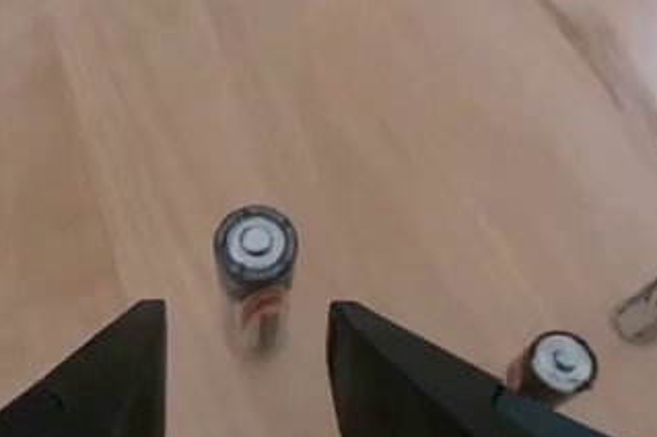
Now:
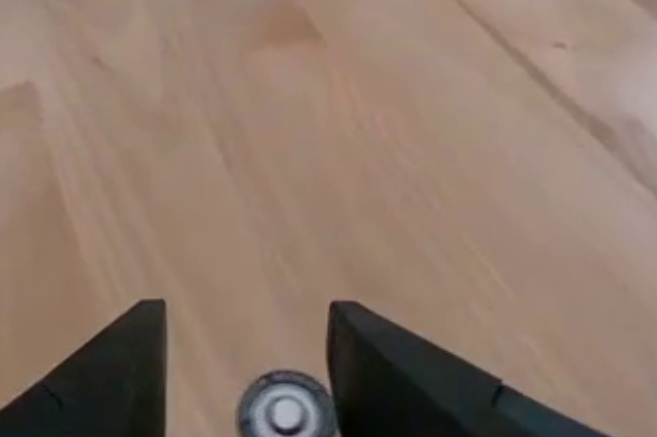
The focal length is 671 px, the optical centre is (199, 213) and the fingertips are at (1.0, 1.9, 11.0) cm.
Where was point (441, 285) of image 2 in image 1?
[408, 164]
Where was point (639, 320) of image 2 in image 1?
[577, 201]
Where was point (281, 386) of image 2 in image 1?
[254, 218]
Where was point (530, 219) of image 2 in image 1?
[496, 110]
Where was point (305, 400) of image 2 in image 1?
[273, 231]
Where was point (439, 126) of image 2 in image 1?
[424, 19]
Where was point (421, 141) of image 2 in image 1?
[405, 32]
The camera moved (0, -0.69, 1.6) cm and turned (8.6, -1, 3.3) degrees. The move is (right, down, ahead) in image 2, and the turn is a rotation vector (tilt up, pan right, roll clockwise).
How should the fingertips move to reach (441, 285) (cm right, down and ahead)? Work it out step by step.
Same point in image 1: (408, 164)
Lens distortion: small
With the camera's turn undone = (408, 164) rotated by (-8.6, 1, -3.3) degrees = (420, 252)
Disparity in y = 252 - 285 = -33 px
Pixels from centre = 252 - 213 = 39 px
Depth = (focal length · move down - pixels from centre · move ahead) / disparity = (671 · (-0.69) - 39 · 1.6) / (-33) = (-462.99 - 62.4) / (-33) = -525.39 / (-33) = 15.9 cm
Right of the camera = (x - centre x) · depth / focal length = (441 - 199) · 15.9 / 671 = 5.7 cm
Down from the camera = (y - centre y) · depth / focal length = (285 - 213) · 15.9 / 671 = 1.7 cm
Offset = (right, down, depth) - fingertips = (5.7, 1.7, 15.9) - (1.0, 1.9, 11.0) = (4.7, -0.2, 4.9) cm
If I closed now, would that point be between the fingertips? no
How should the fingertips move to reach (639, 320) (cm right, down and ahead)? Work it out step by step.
Same point in image 1: (577, 201)
Lens distortion: small
With the camera's turn undone = (577, 201) rotated by (-8.6, 1, -3.3) degrees = (597, 280)
Disparity in x = 597 - 639 = -42 px
Pixels from centre = 597 - 199 = 398 px
Depth = (focal length · move right - pixels from centre · move ahead) / disparity = (671 · 0 - 398 · 1.6) / (-42) = (0 - 636.8) / (-42) = -636.8 / (-42) = 15.2 cm
Right of the camera ≈ 10.1 cm
Down from the camera ≈ 2.5 cm
Offset = (right, down, depth) - fingertips = (10.1, 2.5, 15.2) - (1.0, 1.9, 11.0) = (9.1, 0.6, 4.2) cm
If I closed now, would that point be between the fingertips? no
